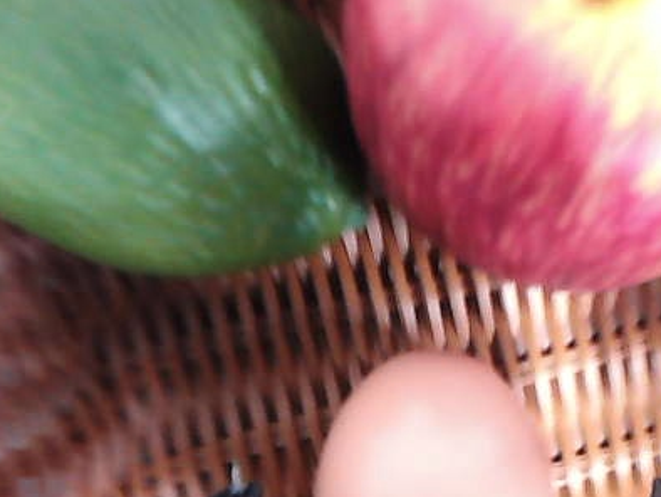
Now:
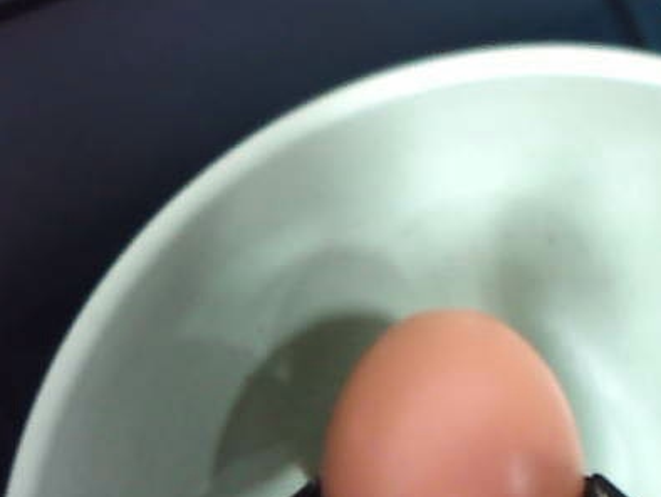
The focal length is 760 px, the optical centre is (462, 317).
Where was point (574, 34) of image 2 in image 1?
out of view
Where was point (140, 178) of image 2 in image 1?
out of view
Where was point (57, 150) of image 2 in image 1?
out of view
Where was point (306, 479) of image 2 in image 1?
on the gripper
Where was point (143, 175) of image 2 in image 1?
out of view
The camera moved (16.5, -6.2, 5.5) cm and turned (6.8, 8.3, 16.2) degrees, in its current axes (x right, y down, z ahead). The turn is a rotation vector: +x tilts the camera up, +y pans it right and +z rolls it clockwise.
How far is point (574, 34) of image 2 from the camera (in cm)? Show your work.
In image 1: out of view, so can't triangulate
Depth ≈ 16.3 cm
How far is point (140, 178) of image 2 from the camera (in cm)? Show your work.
In image 1: out of view, so can't triangulate
Depth ≈ 14.1 cm
